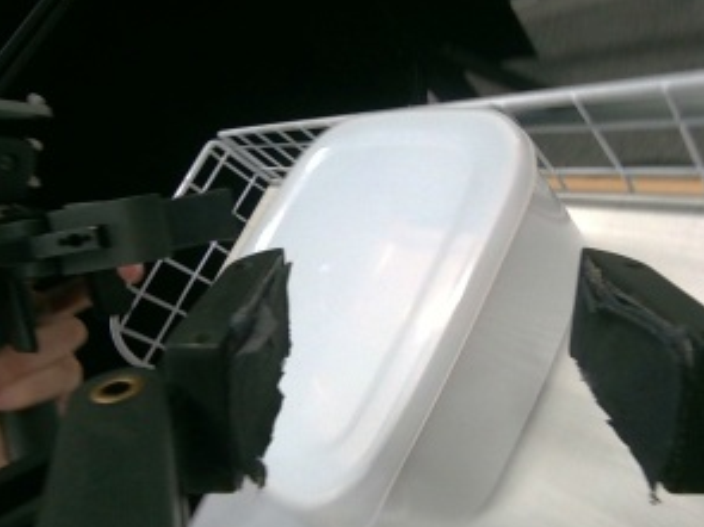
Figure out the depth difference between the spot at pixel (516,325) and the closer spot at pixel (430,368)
70 mm.
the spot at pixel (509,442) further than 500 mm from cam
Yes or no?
No.
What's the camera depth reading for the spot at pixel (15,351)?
227 mm.
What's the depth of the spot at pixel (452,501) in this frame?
336 mm.
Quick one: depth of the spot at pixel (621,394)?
84 mm.
